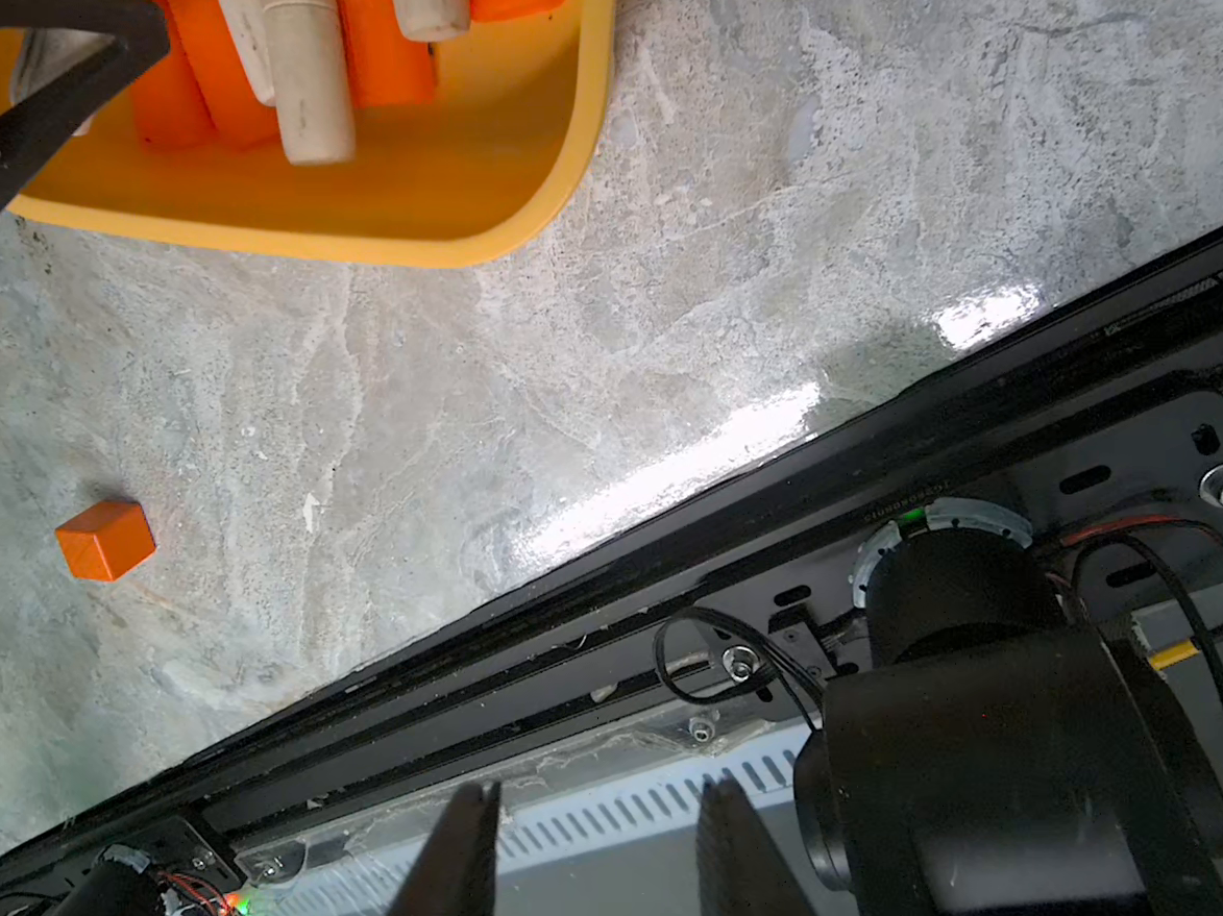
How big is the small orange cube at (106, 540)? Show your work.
Real size: about 4.0 cm
Edges: (93, 505), (120, 576)
Size in the image = sqrt((120 - 93)^2 + (576 - 505)^2) = 76 px
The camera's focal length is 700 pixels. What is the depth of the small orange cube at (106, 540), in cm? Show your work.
Depth = focal length * real size / size in the image = 700 * 4.0 / 76 = 36.8 cm
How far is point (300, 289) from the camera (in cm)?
31.0
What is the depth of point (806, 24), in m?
0.222
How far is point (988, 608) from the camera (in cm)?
23.0
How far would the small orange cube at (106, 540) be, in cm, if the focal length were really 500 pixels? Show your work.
Depth = focal length * real size / size in the image = 500 * 4.0 / 76 = 26.3 cm
